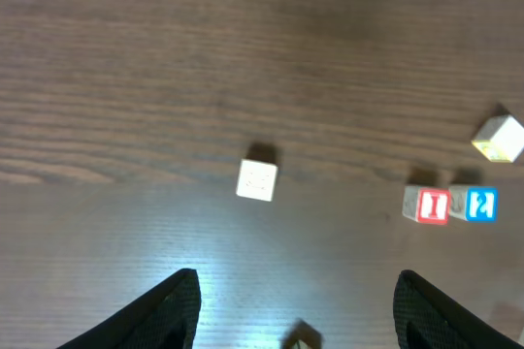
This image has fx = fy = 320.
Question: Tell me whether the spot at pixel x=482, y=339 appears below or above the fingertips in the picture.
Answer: The spot at pixel x=482, y=339 appears below the fingertips in the picture.

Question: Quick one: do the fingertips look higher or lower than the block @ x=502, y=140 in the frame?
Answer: The fingertips are lower in the frame.

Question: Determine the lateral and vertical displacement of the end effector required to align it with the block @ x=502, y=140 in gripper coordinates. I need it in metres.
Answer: It's 0.188 metres right and 0.024 metres down in the gripper's frame.

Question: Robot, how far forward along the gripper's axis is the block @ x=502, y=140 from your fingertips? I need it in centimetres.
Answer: Still 19.7 centimetres.

